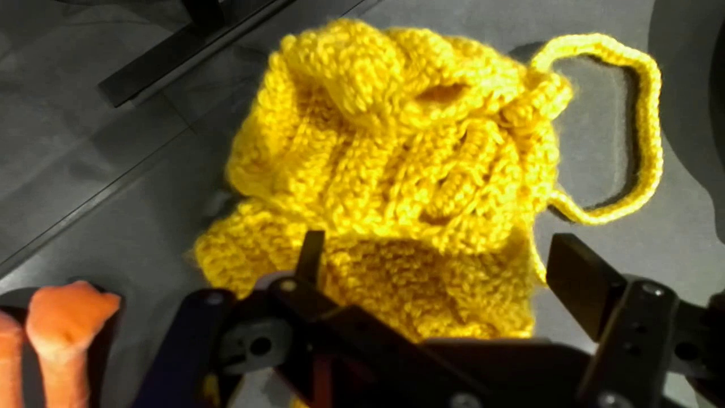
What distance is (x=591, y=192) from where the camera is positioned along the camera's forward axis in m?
0.240

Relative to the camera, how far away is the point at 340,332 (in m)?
0.088

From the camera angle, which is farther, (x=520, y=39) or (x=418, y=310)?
(x=520, y=39)

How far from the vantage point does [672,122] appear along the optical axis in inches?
9.75

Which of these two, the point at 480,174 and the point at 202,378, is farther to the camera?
the point at 480,174

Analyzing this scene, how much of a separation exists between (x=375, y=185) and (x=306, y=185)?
2.7 centimetres

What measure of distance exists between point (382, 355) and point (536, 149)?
13.0 centimetres

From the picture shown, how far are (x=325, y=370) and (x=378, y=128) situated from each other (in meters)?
0.093

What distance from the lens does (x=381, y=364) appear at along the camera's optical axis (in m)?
0.080

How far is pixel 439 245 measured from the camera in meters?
0.160

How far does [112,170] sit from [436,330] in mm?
1098

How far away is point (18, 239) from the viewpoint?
1.012 metres

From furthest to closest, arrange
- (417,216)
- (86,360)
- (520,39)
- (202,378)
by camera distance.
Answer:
(520,39) → (86,360) → (417,216) → (202,378)

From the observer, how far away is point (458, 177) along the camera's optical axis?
166mm

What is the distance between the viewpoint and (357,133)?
172 millimetres

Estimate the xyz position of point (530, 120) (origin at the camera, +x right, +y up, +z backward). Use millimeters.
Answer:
(69, 35, -173)

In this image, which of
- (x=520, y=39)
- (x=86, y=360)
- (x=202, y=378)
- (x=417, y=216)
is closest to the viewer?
(x=202, y=378)

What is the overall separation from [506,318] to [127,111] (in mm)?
1119

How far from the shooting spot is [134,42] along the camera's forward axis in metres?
1.028

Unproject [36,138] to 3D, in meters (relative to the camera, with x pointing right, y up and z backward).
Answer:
(-0.788, 0.160, -1.002)

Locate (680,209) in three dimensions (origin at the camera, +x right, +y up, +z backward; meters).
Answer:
(0.192, -0.003, -0.252)

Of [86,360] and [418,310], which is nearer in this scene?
[418,310]

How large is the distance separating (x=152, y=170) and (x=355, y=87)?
0.113m
